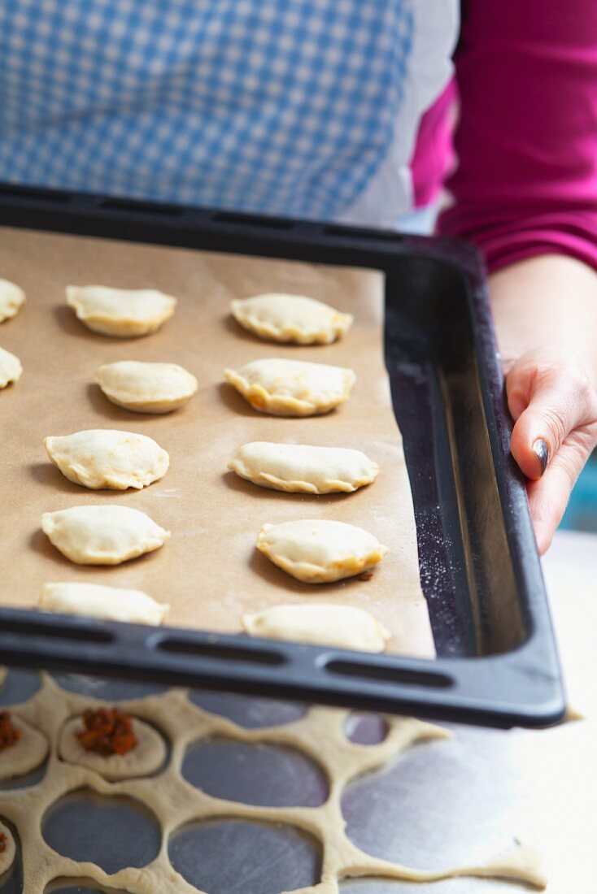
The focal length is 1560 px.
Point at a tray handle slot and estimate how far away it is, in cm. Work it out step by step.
Location: (220, 651)
Edges: (153, 643), (285, 660)
Size in pixels = √((285 - 153)² + (660 - 643)²) = 133 px
Real size ≈ 5.9 cm
Distance from the camera = focal length · real size / size in pixels = 1560 · 5.9 / 133 = 69.2 cm
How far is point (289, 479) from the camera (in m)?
0.89
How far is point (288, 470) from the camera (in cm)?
88.8
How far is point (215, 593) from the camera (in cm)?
80.4
